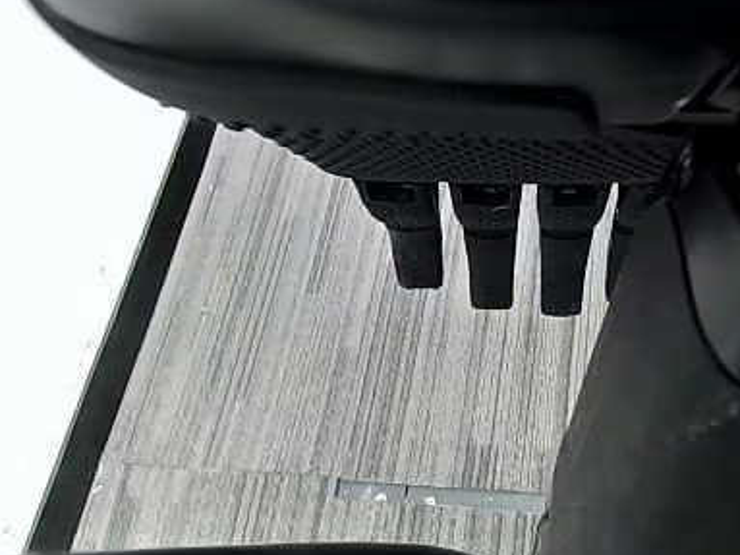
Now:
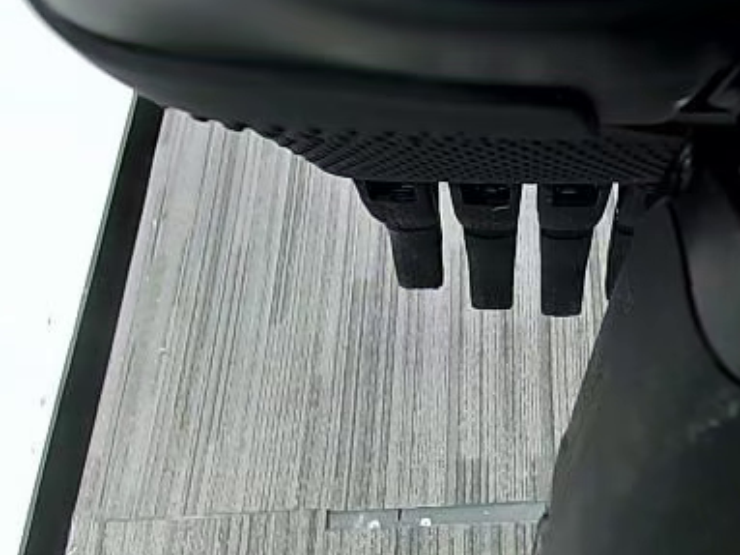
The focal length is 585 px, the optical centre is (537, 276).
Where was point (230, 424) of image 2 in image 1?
[258, 385]
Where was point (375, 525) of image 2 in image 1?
[382, 497]
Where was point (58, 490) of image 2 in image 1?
[92, 430]
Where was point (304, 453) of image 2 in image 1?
[323, 420]
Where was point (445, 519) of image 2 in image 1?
[449, 500]
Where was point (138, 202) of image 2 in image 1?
[197, 167]
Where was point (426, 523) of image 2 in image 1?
[430, 501]
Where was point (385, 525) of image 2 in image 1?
[391, 498]
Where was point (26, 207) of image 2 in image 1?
[95, 161]
